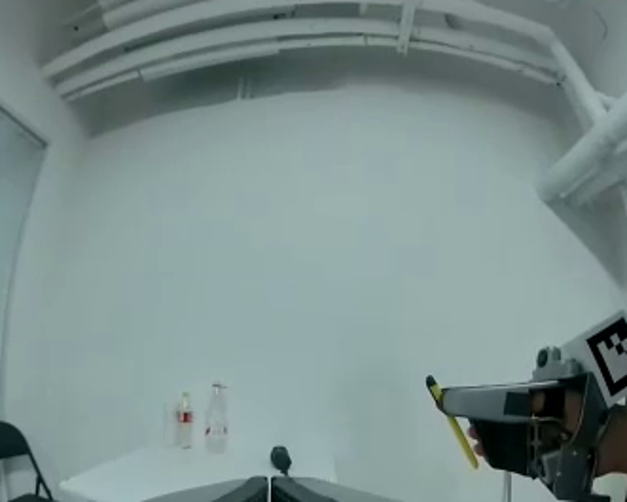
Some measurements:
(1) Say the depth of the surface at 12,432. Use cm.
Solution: Approx. 73.8 cm.
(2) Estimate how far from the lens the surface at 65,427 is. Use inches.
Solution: Approx. 38.5 in.
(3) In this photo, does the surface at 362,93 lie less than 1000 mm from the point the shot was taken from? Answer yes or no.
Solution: No.
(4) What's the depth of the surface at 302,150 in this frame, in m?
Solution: Approx. 1.594 m.
